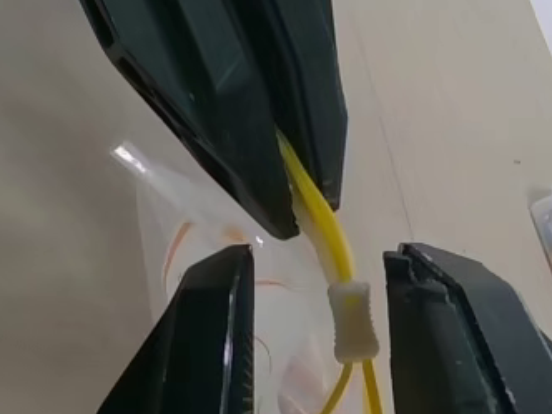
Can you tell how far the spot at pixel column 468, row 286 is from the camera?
0.075 m, roughly.
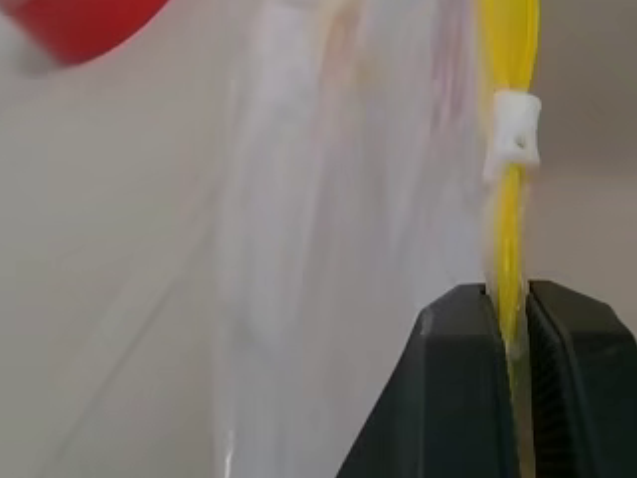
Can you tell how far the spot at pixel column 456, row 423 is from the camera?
0.066 m, roughly.
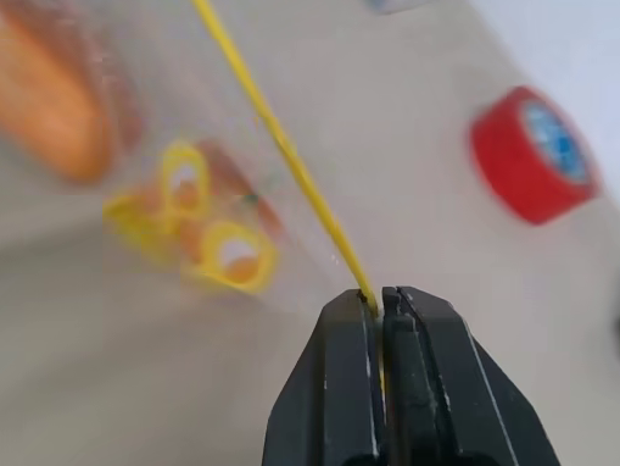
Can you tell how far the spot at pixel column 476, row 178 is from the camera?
0.381 m, roughly.
